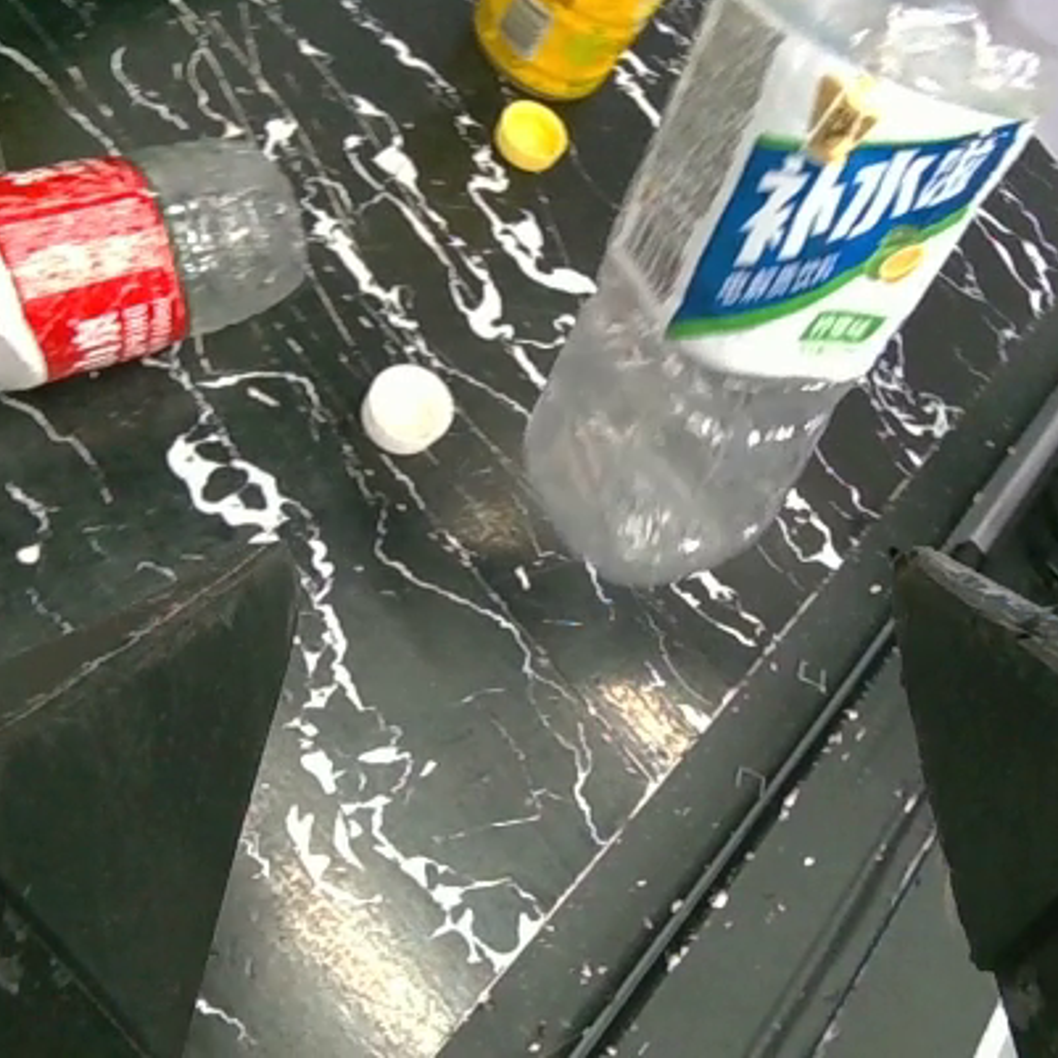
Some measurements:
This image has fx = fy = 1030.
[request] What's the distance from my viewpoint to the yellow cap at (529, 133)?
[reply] about 0.460 metres
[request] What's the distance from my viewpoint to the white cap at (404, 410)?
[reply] about 0.374 metres
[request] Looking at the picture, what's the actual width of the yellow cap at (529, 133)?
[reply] about 0.032 metres
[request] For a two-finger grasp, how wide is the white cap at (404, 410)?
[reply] about 0.034 metres
